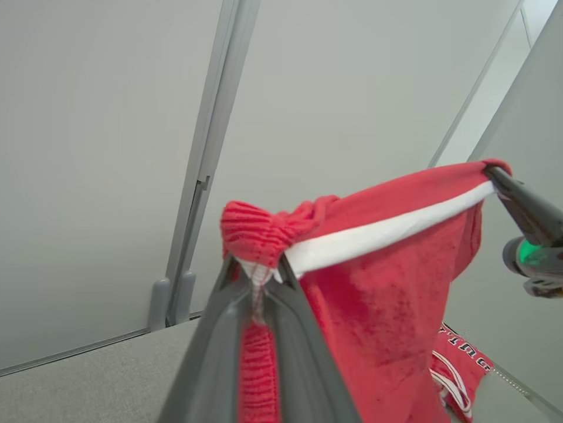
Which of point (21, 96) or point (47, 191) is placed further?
point (47, 191)

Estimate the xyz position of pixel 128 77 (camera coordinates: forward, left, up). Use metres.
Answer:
(0.406, 0.221, 0.194)

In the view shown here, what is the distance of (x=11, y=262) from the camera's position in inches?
17.59

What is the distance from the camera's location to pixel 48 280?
499 millimetres

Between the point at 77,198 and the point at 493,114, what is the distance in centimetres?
106.7

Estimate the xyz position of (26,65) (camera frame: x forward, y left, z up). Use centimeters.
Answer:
(35.9, 34.1, 19.6)

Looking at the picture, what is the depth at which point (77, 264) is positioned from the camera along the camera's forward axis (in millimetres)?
519

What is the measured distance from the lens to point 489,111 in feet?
2.84

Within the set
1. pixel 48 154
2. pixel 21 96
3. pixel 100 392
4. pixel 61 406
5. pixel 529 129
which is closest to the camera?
pixel 61 406

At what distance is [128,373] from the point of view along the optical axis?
0.32 meters

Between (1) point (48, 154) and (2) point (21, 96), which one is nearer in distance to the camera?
(2) point (21, 96)

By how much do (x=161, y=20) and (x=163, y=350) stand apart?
0.46 metres

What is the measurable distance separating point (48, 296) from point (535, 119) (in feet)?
4.08

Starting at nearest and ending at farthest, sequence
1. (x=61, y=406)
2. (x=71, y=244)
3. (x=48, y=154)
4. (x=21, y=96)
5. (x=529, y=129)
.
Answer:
(x=61, y=406) → (x=21, y=96) → (x=48, y=154) → (x=71, y=244) → (x=529, y=129)

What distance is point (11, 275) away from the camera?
0.45 m

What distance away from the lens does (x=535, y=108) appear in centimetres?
80.5

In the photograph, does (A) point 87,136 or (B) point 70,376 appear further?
(A) point 87,136

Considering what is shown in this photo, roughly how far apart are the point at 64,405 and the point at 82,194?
1.091 ft

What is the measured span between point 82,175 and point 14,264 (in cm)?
19.5

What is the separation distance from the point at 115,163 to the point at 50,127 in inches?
3.93

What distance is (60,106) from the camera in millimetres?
406

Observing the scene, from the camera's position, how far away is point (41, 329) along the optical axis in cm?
52.3

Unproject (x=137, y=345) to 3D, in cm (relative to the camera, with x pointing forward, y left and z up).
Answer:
(36.7, 19.4, -18.1)
